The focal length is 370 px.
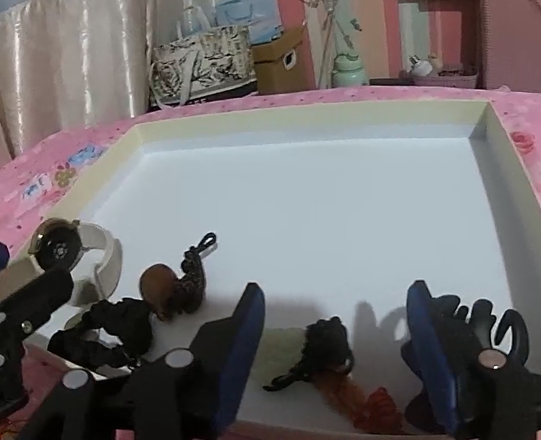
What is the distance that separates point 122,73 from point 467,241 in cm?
67.8

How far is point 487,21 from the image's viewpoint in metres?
0.734

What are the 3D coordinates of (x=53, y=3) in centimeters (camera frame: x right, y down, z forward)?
(-40.8, -36.4, 48.2)

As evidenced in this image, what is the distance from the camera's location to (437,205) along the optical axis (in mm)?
211

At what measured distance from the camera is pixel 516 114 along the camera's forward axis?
0.846ft

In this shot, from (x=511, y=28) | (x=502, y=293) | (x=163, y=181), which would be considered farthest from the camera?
(x=511, y=28)

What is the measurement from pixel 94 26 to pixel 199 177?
51.7 centimetres

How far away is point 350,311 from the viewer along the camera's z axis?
0.566ft

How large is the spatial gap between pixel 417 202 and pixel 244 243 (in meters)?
0.113

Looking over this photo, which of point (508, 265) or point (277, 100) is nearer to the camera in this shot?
point (508, 265)

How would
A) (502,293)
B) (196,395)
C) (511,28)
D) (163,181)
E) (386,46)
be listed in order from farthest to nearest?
(386,46) → (511,28) → (163,181) → (502,293) → (196,395)

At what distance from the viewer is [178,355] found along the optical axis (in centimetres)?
8.3

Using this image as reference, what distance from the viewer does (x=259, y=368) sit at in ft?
0.517

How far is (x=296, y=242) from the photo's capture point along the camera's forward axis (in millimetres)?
219

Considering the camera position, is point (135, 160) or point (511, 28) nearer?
point (135, 160)

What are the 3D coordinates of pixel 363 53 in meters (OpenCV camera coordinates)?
(0.278, -0.520, 1.028)

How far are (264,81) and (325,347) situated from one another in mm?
862

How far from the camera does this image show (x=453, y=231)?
19.2cm

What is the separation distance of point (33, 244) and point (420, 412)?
25.0 cm

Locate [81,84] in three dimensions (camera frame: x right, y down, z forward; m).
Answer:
(-0.385, -0.252, 0.617)

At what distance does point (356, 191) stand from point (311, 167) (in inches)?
1.86

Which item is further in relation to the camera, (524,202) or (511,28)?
(511,28)

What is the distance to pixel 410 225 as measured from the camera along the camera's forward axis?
206mm
